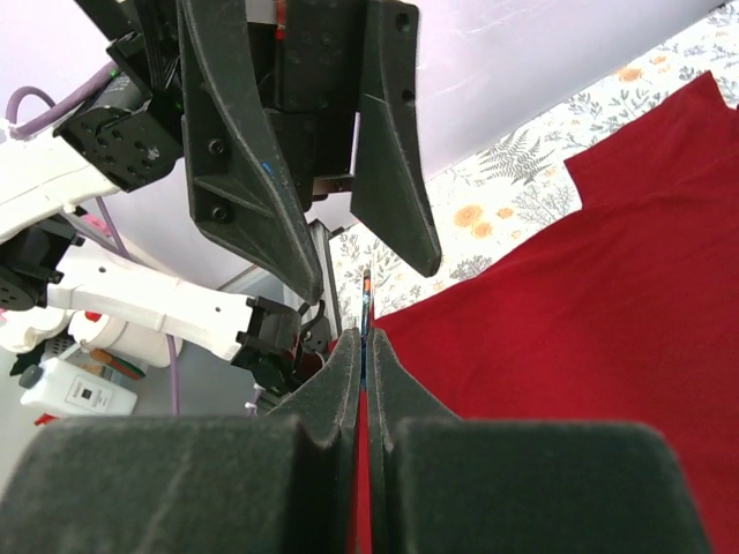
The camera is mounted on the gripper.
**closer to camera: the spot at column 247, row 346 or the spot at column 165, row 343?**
spot at column 247, row 346

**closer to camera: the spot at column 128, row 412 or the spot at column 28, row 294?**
spot at column 28, row 294

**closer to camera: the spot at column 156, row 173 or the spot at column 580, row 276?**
spot at column 156, row 173

